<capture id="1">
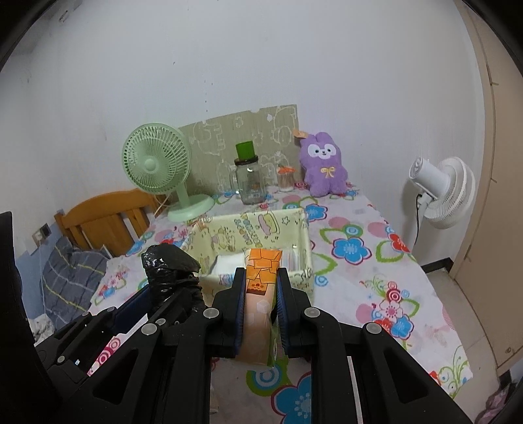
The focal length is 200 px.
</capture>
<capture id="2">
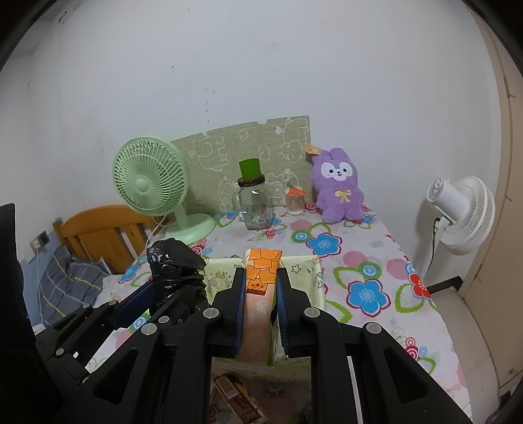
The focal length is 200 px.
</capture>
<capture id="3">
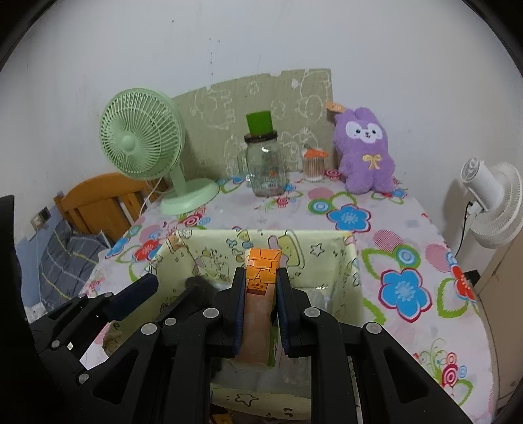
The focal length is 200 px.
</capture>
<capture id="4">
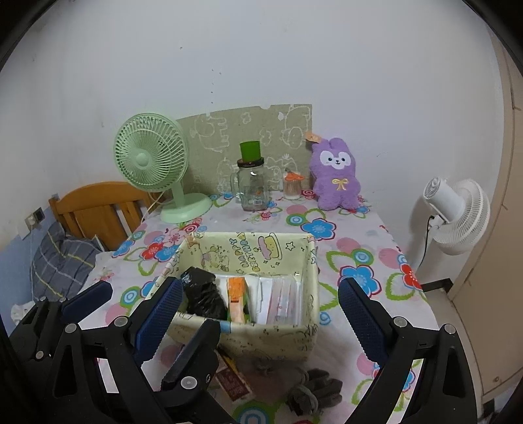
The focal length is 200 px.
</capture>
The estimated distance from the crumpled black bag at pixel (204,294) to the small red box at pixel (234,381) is thirteen centimetres.
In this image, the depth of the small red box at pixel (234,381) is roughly sixteen centimetres.
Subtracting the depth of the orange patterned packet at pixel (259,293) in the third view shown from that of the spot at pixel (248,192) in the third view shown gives thirty-nine centimetres.
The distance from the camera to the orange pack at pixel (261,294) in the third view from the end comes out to ten centimetres.
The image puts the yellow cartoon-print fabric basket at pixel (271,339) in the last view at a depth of seventeen centimetres.
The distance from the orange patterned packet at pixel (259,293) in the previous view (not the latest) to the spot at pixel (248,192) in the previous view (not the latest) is forty-one centimetres.
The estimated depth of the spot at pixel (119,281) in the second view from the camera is forty-three centimetres.
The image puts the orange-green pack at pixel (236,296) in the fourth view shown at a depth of twenty-two centimetres.
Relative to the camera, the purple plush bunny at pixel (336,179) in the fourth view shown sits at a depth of fifty centimetres.
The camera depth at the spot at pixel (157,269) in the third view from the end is fourteen centimetres.
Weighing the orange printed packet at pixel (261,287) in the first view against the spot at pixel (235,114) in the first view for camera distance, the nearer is the orange printed packet at pixel (261,287) in the first view.
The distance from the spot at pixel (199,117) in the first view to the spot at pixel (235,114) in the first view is thirteen centimetres.
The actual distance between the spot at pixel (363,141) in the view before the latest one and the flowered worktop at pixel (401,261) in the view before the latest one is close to twenty-seven centimetres.
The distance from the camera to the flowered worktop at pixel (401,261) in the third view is twenty-four centimetres.
